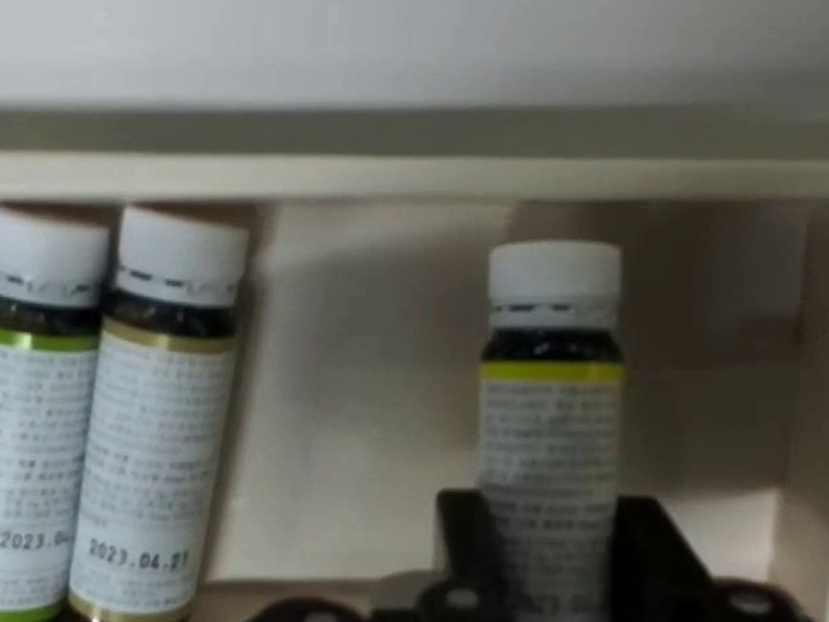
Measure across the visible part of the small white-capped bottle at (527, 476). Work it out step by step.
True span ~ 2.3 cm
Opposite edges: (476, 474), (618, 481)
Span in pixels = sqrt((618 - 476)**2 + (481 - 474)**2) = 142 px
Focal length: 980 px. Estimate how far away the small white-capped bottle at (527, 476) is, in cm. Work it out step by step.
Depth = focal length * true span / span in pixels = 980 * 2.3 / 142 = 15.9 cm
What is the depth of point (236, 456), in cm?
19.4
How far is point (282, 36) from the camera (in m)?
0.17
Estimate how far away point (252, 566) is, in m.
0.20
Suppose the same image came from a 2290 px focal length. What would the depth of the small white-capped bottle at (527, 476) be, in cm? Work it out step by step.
Depth = focal length * true span / span in pixels = 2290 * 2.3 / 142 = 37.1 cm
